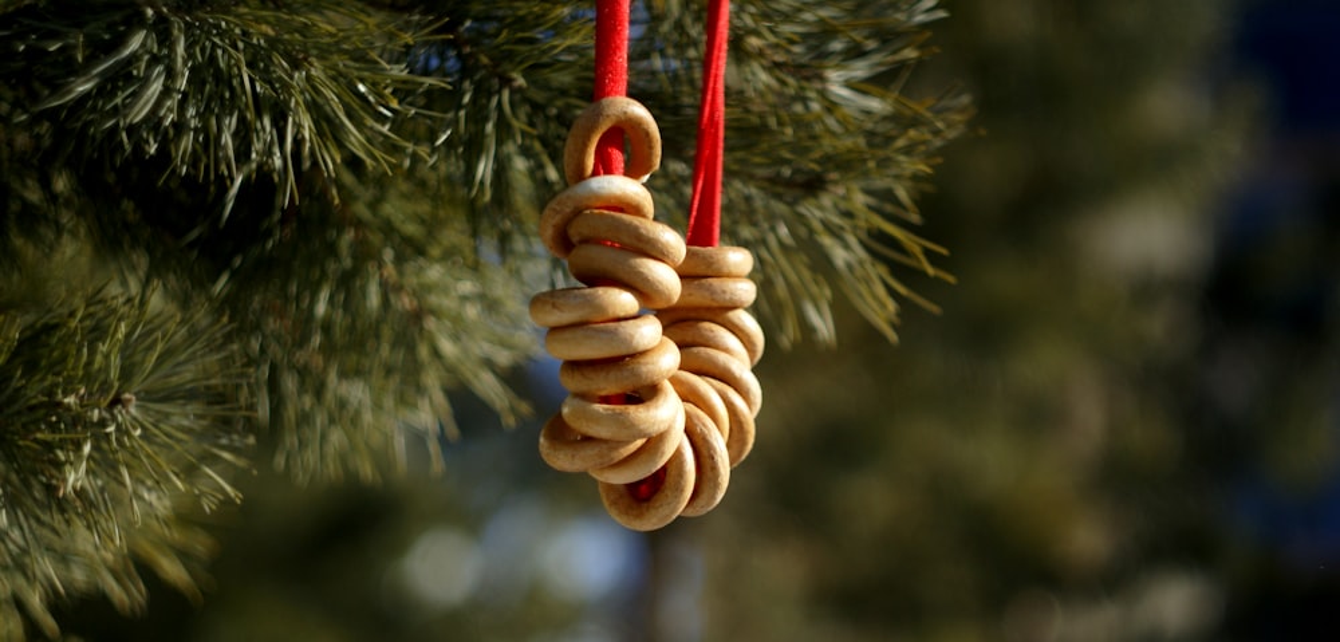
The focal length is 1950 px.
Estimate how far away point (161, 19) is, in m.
0.754
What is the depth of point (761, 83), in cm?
92.0
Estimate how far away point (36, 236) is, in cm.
85.7
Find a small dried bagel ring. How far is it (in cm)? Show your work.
Location: (629, 235)
Edges: (568, 224), (686, 248)
Apparent size = √((686 − 568)² + (248 − 224)²) = 120 px
Actual size ≈ 4.4 cm
Depth = focal length × actual size ÷ apparent size = 1950 × 4.4 ÷ 120 = 71.5 cm
